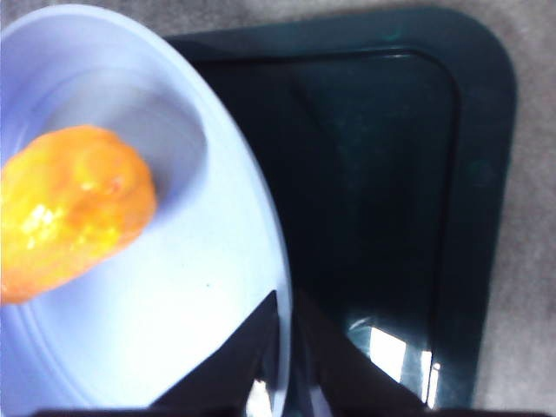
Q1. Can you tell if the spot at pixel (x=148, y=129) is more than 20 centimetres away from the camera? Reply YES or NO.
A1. NO

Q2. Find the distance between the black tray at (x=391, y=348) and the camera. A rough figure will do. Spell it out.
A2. twelve centimetres

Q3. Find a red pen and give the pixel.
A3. not in frame

